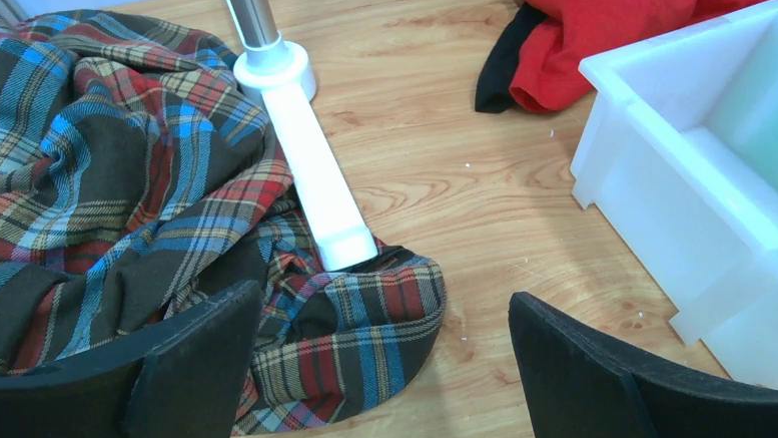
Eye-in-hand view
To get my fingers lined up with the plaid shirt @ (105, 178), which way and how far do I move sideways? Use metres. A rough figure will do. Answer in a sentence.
The off-center distance of the plaid shirt @ (105, 178) from the gripper centerline is 0.14 m to the left.
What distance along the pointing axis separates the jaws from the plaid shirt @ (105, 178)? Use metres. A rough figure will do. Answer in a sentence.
The forward offset of the plaid shirt @ (105, 178) from the gripper's fingertips along the gripper's axis is 0.07 m.
